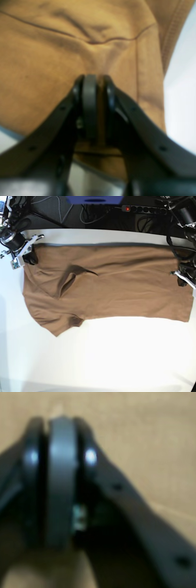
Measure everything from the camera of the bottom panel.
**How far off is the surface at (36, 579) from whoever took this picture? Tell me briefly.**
The scene depth at the surface at (36, 579) is 0.128 metres.

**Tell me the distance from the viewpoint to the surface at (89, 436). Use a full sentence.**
The surface at (89, 436) lies at roughly 0.101 metres from the camera.

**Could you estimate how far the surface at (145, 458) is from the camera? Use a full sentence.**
The distance from the camera to the surface at (145, 458) is 0.136 metres.

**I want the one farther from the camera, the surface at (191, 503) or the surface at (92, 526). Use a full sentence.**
Between the surface at (92, 526) and the surface at (191, 503), the one that lies farther from the camera is the surface at (191, 503).

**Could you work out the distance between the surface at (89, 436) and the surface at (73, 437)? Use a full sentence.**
In the real scene, the surface at (89, 436) and the surface at (73, 437) are separated by 0.006 metres, point to point.

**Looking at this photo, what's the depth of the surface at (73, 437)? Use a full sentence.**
The surface at (73, 437) lies at roughly 0.097 metres from the camera.

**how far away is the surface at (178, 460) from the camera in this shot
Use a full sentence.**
Along the camera's viewing axis, the surface at (178, 460) is 0.138 metres out.

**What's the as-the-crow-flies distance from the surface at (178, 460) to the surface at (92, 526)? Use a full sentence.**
The direct distance between the surface at (178, 460) and the surface at (92, 526) works out to 0.059 metres.

